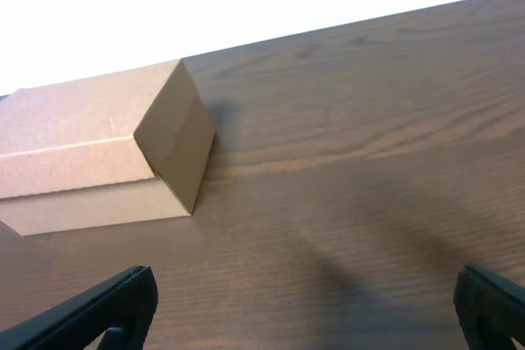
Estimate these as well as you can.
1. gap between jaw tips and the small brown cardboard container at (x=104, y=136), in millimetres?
220 mm
